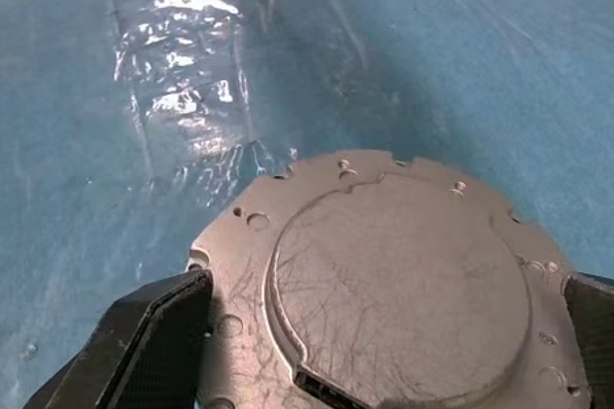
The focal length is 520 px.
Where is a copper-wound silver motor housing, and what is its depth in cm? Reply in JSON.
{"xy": [392, 387], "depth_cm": 8.0}
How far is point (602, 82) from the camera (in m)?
0.210
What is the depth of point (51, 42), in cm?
25.8
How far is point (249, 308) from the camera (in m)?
0.094
